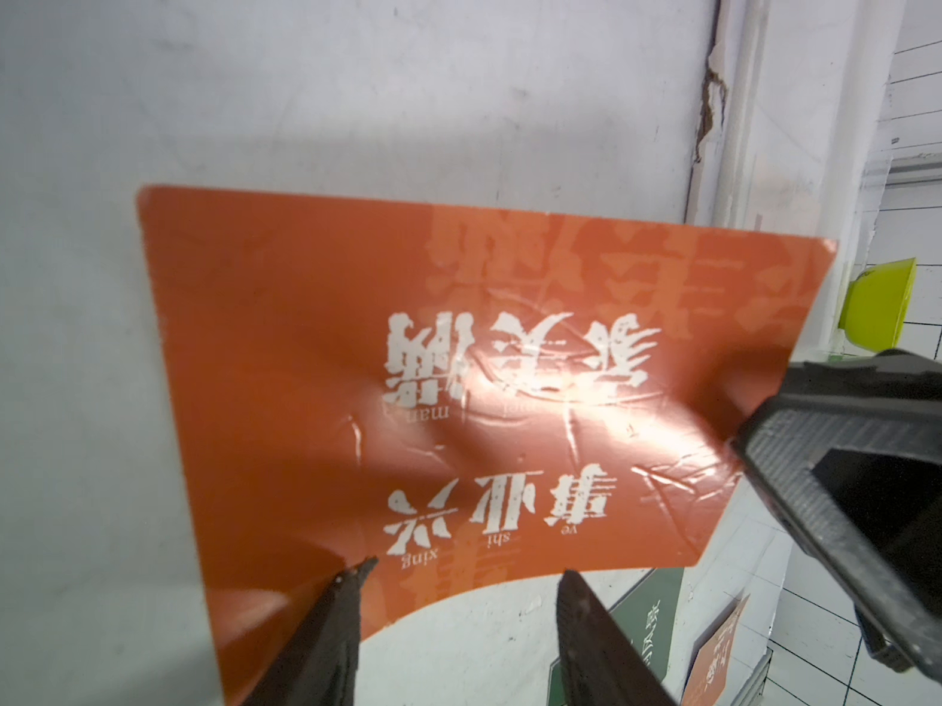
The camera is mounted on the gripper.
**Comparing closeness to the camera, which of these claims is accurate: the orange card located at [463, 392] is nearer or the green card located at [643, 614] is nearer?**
The orange card is nearer.

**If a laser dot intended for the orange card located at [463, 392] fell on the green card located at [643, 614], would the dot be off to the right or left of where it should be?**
Right.

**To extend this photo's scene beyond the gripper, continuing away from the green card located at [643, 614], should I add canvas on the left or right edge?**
Left.

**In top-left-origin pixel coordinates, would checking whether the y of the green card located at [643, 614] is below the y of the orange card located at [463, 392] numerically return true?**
No.

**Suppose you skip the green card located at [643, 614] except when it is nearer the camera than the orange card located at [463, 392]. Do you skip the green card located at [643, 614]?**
Yes.

